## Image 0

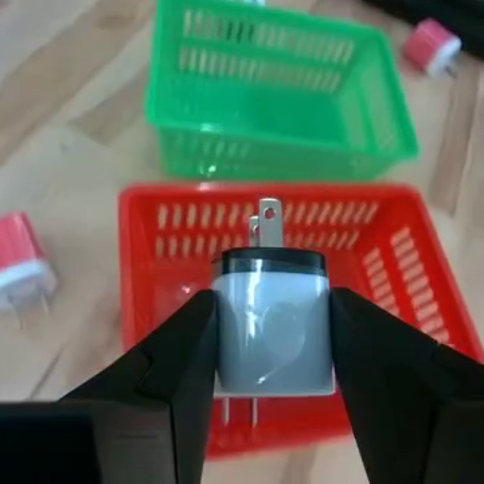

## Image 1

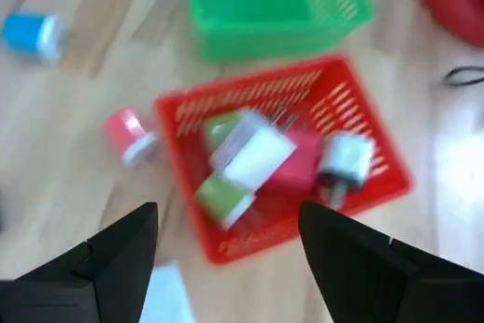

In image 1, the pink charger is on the left.
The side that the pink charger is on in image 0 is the right.
